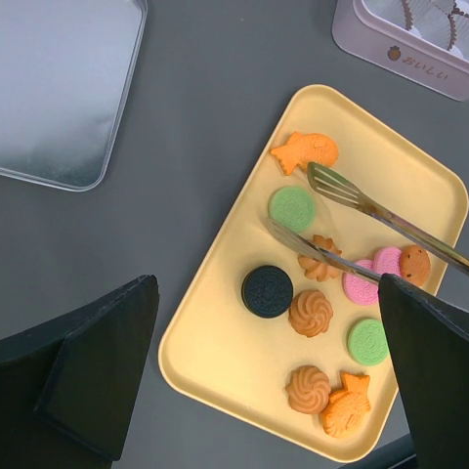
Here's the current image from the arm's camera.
If the wrist camera were rolled a full turn about its viewing axis before the shot, which side of the orange cookie near x=414, y=266 would the black cookie near x=267, y=285 appear on, left or right?
left

Splitting the image with a vertical line between the orange cookie near x=414, y=266 and the black cookie near x=267, y=285, is the orange cookie near x=414, y=266 in the left or right part?
right

